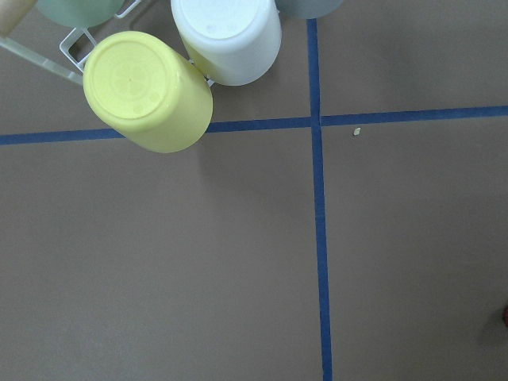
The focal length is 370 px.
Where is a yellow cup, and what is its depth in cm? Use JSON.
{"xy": [144, 89], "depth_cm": 21.0}
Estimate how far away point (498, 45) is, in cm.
35.2
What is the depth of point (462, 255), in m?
0.363
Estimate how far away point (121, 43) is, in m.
0.208
